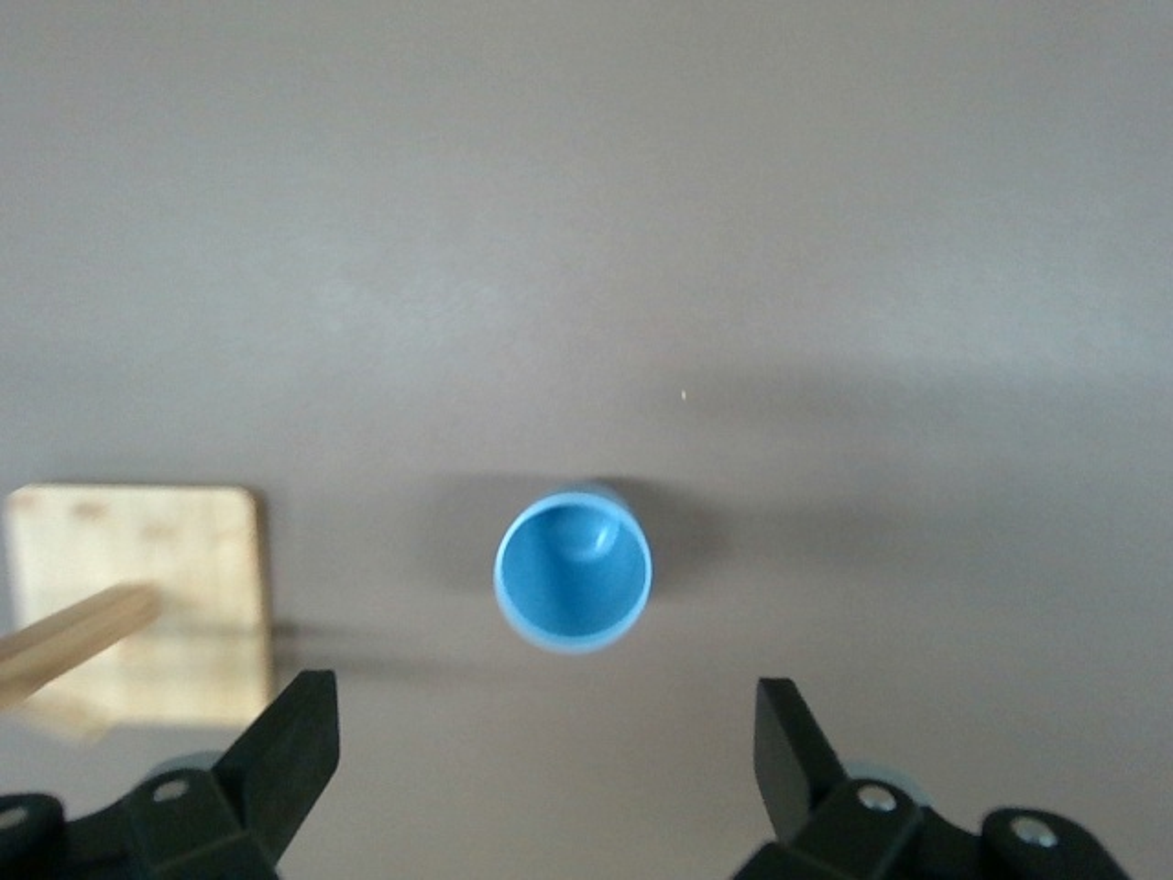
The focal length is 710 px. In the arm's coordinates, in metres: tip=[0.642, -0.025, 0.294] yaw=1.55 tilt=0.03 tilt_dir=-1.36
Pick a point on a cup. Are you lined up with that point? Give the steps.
Cup: at (572, 571)
Where the gripper would land: (588, 504)
Gap right in the image ~ -0.010 m
Gap up in the image ~ -0.040 m
Image right, in the arm's axes = (cos(yaw), sin(yaw)) = (cos(1.55), sin(1.55)) = (0.021, 1.000)
Image up, in the arm's axes = (-sin(yaw), cos(yaw)) = (-1.000, 0.021)
Move = gap right * image right + gap up * image up = -0.010 * (0.021, 1.000) + (-0.040) * (-1.000, 0.021) = (0.040, -0.011) m
New position = tip + move = (0.642, -0.025) + (0.040, -0.011) = (0.682, -0.036) m
Length of the move = sqrt(0.040**2 + (-0.011)**2) = 0.041 m
Lined up (within 0.02 m)? 0.041 >= 0.02, so no
